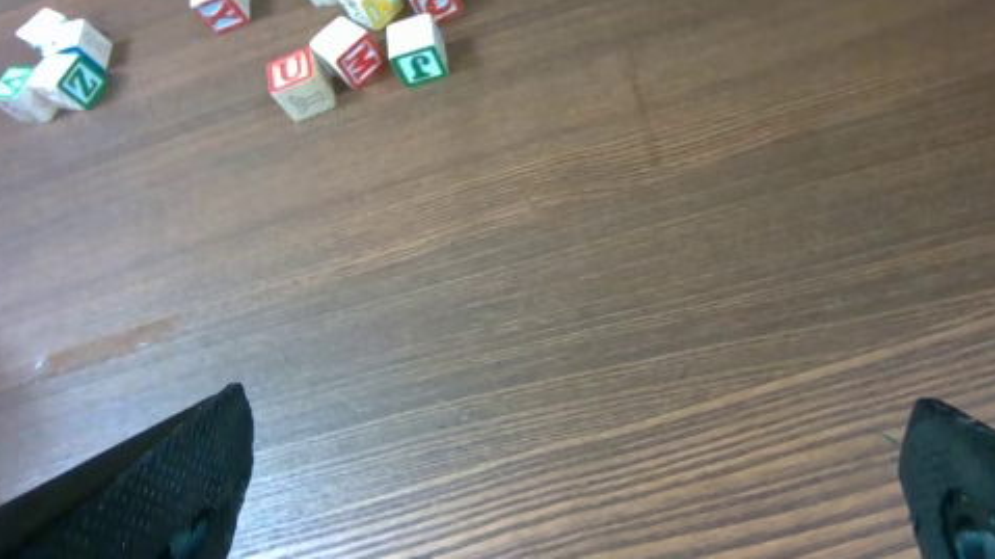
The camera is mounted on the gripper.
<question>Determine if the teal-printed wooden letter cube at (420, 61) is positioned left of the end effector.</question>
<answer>yes</answer>
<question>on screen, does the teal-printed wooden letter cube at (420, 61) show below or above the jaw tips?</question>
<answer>The teal-printed wooden letter cube at (420, 61) appears above the jaw tips in the photo.</answer>
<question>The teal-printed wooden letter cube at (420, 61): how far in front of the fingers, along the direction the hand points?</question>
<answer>About 13.6 in, forward only.</answer>
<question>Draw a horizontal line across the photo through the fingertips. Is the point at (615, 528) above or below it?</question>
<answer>The point at (615, 528) appears below the fingertips in the photo.</answer>
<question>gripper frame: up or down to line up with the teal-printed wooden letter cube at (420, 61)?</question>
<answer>Move down.</answer>
